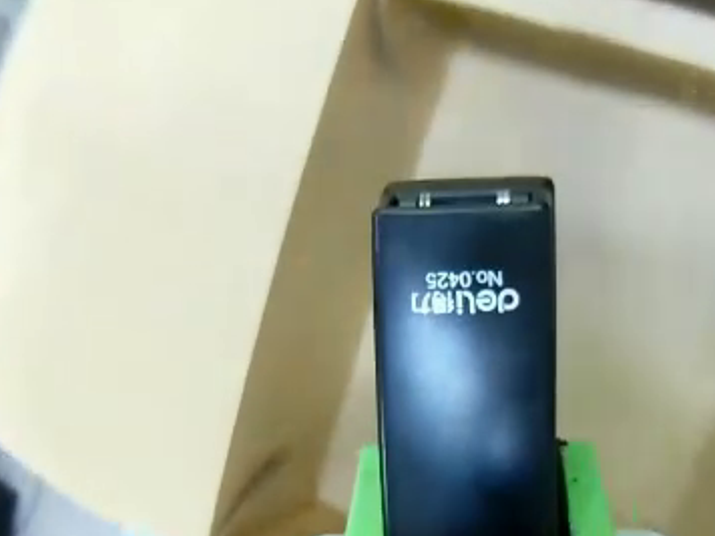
Prompt: Is the separation between point 627,143 and the camera under 57 centimetres? Return a boolean.
Response: True

Prompt: Which lies at a shorter distance from the camera: the box floor near 661,278 or the black stapler near 464,398?
Response: The black stapler

Prompt: What's the 3D distance the black stapler near 464,398 to the box floor near 661,278 in centimetres?
Response: 19.4 centimetres

Prompt: Which has the larger depth value, point 294,330 or point 505,330?
Response: Point 294,330

Prompt: Need depth of point 63,532 from the camera. (Unit: centimetres)
Response: 167.2 centimetres

Prompt: Depth to point 691,416, please. (Unit: centimetres)
Response: 26.8 centimetres

Prompt: Determine whether point 673,328 is positioned at a distance of less than 15 centimetres from the camera. Return a boolean.
Response: False

Prompt: Judging from the image, how far is point 63,532 from point 505,330 in centimetres?
Response: 186.2 centimetres

